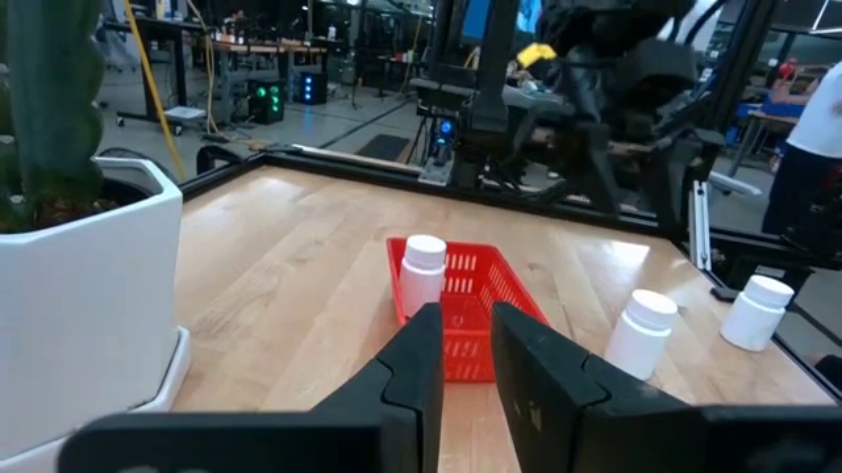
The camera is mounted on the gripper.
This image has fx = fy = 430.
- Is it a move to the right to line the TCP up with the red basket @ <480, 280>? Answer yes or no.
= yes
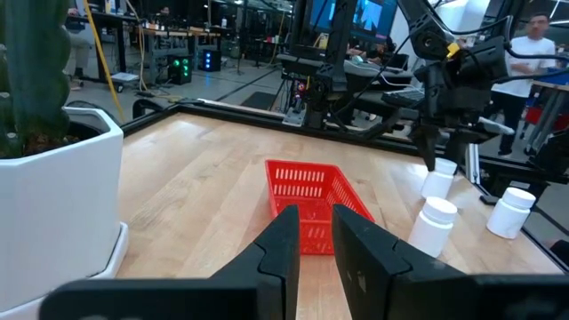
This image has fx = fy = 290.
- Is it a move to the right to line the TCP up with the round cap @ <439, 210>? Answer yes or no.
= yes
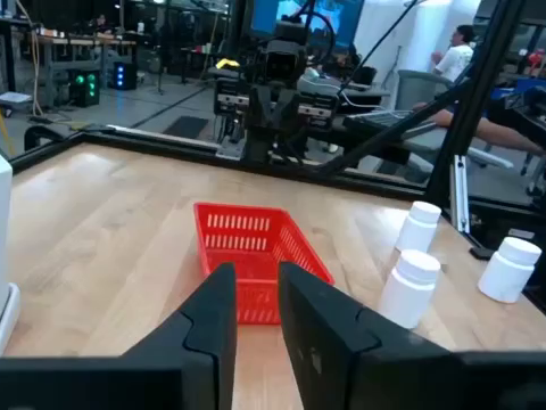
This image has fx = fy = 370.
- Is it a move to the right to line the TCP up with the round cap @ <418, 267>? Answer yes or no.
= yes
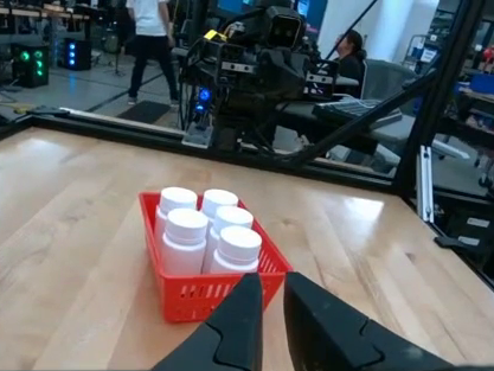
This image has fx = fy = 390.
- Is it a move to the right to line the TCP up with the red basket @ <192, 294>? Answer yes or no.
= no
